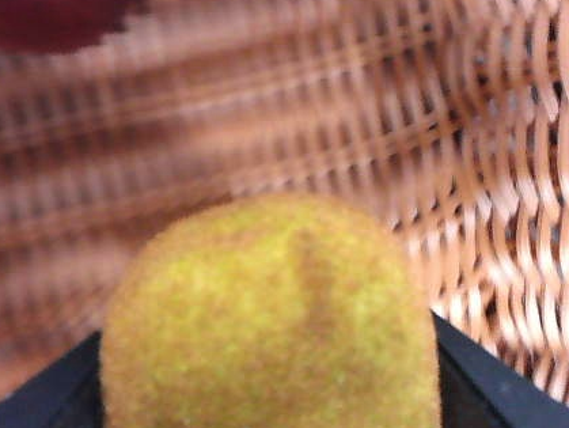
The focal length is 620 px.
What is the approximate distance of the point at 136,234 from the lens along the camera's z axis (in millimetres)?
143

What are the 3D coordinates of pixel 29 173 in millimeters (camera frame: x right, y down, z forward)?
(-57, -9, 136)

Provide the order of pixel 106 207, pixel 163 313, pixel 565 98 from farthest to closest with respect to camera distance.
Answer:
pixel 106 207 → pixel 565 98 → pixel 163 313

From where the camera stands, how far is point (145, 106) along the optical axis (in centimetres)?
13.6

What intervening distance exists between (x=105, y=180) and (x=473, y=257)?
0.089m

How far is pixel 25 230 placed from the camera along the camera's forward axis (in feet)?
0.458

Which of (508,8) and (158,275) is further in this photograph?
(508,8)

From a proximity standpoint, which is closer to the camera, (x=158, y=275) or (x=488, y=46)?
(x=158, y=275)

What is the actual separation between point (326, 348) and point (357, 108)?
71 millimetres

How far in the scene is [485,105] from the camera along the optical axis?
134 millimetres

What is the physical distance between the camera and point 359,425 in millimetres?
86

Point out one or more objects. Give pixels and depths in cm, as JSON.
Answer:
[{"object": "golden fruit", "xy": [274, 351], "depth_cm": 8.3}]

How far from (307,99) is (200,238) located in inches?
2.38

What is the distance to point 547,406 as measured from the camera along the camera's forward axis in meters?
0.086

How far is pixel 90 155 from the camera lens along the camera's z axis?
0.137m

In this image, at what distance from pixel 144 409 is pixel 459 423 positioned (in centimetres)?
4.7

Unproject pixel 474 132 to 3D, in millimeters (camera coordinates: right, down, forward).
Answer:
(43, -18, 139)

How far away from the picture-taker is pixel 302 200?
0.096 metres
